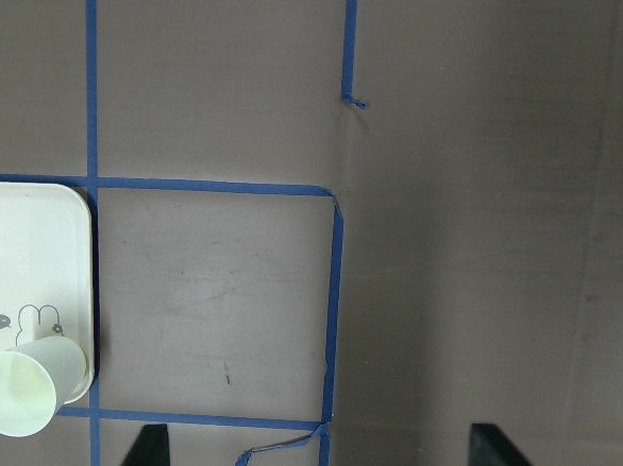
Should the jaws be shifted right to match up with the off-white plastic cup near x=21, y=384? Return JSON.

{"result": false}

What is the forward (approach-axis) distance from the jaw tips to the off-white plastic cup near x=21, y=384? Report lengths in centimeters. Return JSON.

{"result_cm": 30.6}

